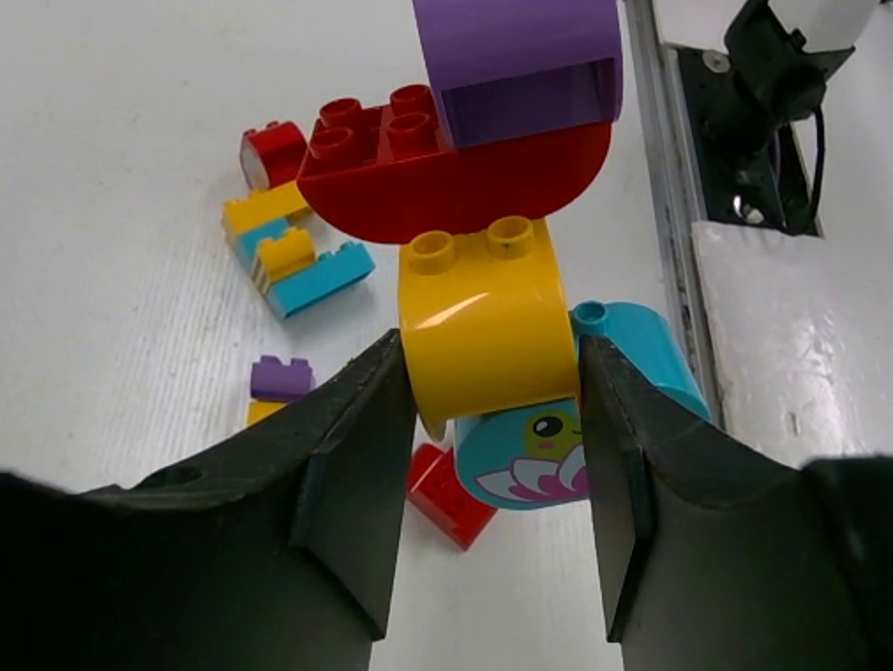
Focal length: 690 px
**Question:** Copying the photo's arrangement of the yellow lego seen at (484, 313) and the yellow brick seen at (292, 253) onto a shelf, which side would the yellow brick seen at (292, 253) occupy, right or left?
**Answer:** left

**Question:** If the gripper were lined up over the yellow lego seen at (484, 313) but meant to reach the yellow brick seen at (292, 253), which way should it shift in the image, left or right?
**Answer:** left

